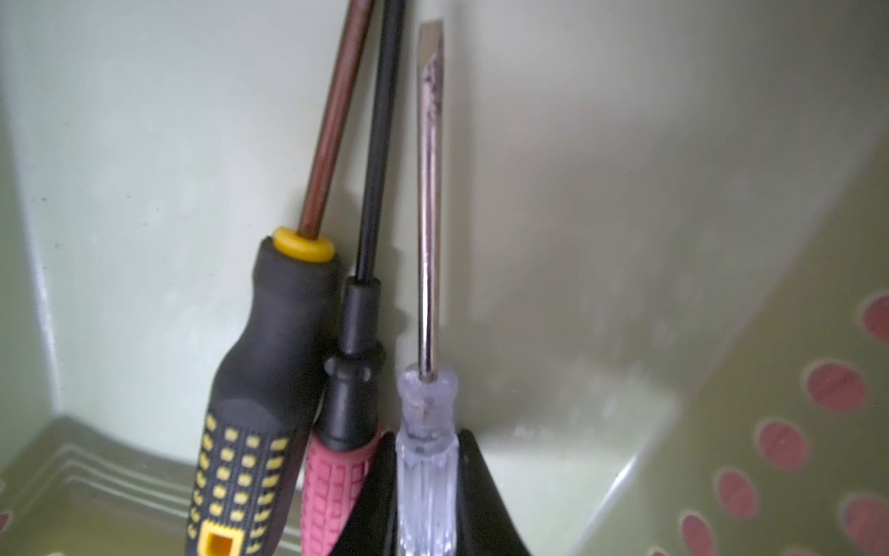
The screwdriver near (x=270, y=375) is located 2.1 in from the end effector's fingertips.
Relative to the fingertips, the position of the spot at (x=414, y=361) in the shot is higher.
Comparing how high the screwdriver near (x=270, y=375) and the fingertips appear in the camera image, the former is higher.
